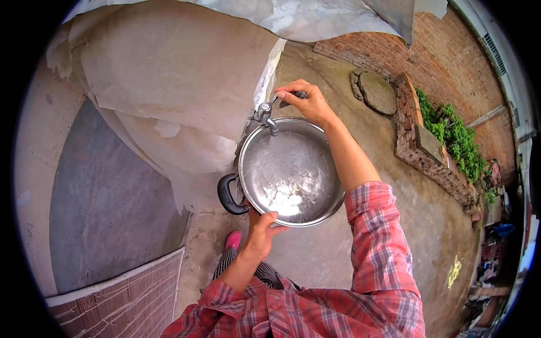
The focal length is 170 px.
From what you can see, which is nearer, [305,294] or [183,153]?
[183,153]

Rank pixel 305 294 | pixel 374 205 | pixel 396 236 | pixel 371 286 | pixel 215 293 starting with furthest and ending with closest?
pixel 305 294 > pixel 215 293 > pixel 374 205 > pixel 396 236 > pixel 371 286

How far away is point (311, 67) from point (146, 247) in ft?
8.036

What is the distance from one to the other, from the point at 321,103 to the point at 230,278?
15.56 inches

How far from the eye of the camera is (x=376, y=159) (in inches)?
71.33

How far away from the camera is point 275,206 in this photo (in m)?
0.434

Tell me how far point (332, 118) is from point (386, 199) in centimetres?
17.9

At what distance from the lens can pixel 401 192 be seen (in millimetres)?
1769

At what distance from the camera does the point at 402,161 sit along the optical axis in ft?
6.253

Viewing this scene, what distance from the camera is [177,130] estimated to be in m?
0.133

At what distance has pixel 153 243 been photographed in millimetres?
600

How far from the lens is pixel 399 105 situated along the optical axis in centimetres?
193.2

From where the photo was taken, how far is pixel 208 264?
1.208 m

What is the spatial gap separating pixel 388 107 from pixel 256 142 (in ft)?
7.794

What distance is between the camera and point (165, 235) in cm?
73.8

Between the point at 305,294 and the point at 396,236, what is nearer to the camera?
the point at 396,236

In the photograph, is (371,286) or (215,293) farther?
(215,293)

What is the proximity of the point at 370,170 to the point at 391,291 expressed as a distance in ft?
0.649

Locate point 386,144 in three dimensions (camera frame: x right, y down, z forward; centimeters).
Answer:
(135.4, -40.3, 189.6)

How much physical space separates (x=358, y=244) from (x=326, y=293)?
0.352 feet

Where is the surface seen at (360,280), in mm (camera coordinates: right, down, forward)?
(117, 152, 199)

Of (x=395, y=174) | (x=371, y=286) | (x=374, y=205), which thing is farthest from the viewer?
(x=395, y=174)

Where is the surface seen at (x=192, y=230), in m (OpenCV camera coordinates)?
(-0.687, 0.427, 1.195)
